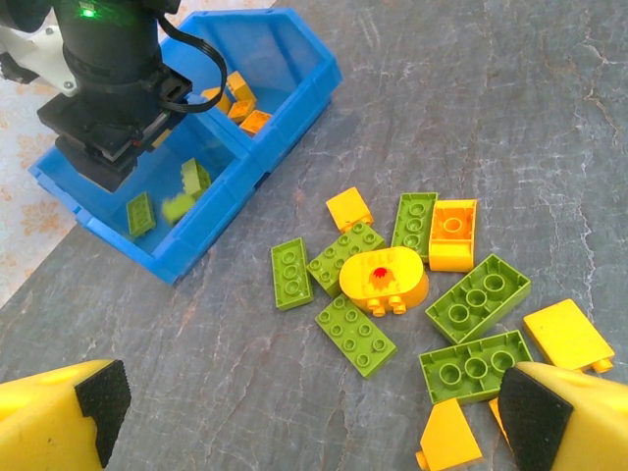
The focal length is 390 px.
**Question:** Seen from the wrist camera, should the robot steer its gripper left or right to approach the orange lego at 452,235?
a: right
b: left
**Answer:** a

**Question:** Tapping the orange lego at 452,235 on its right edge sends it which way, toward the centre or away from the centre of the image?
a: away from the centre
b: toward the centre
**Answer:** b

